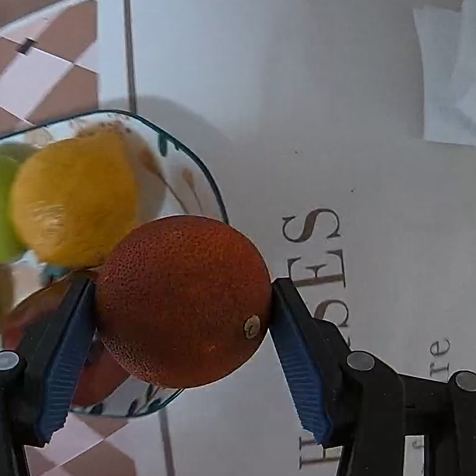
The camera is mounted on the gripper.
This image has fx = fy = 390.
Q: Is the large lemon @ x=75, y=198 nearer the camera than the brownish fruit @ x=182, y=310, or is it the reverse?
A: brownish fruit
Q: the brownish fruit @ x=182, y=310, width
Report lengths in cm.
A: 5.0
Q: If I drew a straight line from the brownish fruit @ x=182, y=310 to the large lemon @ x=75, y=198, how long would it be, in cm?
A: 7.4
